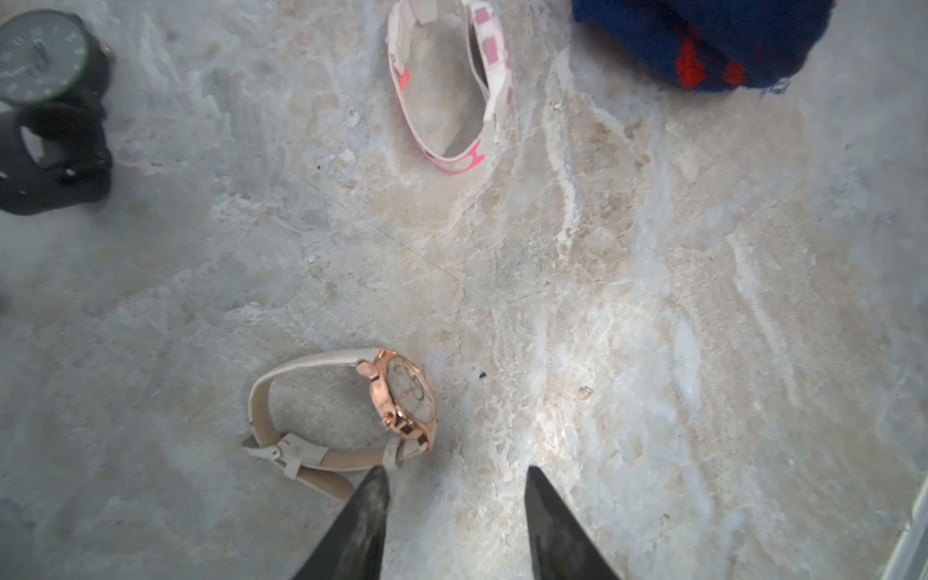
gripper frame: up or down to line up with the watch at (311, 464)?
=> down
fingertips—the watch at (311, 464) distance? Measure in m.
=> 0.062 metres
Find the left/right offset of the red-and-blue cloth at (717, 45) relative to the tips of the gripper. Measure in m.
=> right by 0.099 metres
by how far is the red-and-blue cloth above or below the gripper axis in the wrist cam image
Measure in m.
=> up by 0.112 metres
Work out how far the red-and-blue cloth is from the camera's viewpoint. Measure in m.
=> 0.124 metres
